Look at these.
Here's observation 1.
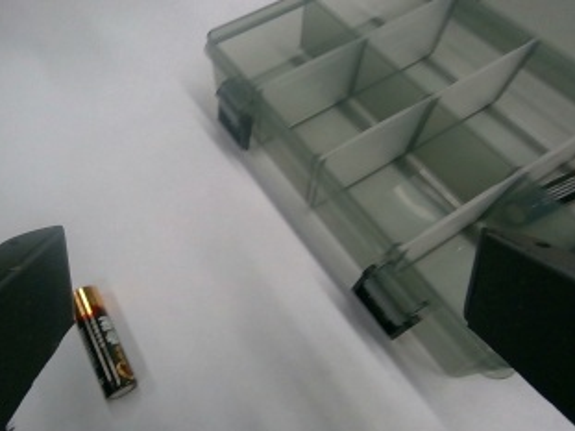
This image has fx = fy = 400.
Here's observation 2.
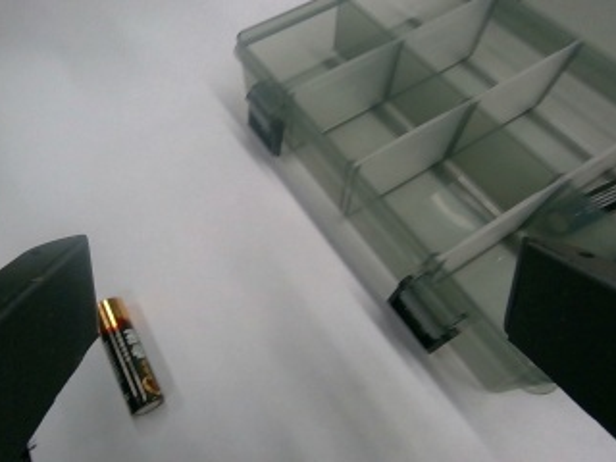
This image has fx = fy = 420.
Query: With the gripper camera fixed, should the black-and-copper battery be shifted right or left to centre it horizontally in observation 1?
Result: right
